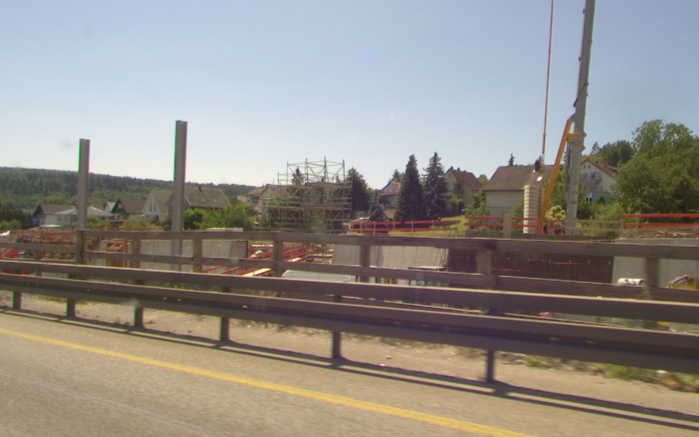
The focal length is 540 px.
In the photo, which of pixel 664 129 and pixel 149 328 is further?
pixel 664 129

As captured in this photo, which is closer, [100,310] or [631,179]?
[100,310]

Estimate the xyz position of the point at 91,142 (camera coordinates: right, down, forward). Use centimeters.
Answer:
(-843, -239, 1890)

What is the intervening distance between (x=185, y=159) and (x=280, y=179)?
3661 cm

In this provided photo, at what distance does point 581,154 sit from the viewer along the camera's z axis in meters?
39.2

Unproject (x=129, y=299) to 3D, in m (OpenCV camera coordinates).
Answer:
(-3.28, 1.17, 8.53)

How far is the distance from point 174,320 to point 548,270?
26.6m

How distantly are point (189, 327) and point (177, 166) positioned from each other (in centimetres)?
804

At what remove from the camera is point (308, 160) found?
168 ft

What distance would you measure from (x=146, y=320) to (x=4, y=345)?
2025 mm

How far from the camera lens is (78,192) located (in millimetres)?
18615

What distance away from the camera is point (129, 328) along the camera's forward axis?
28.7 ft

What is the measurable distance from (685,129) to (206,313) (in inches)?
3269

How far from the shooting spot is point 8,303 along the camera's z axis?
11461 millimetres

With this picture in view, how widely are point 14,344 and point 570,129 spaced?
3967 cm

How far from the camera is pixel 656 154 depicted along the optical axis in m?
71.2

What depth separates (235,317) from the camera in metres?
7.14

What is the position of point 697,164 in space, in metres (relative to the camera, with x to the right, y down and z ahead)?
(43.44, -6.56, 63.91)

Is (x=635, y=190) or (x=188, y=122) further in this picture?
(x=635, y=190)

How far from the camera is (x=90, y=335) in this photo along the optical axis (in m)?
8.22

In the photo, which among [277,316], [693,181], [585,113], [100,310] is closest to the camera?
[277,316]

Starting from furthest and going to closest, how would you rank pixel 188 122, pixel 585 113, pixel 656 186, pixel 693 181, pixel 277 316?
pixel 693 181, pixel 656 186, pixel 585 113, pixel 188 122, pixel 277 316

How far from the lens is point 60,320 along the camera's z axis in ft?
31.4
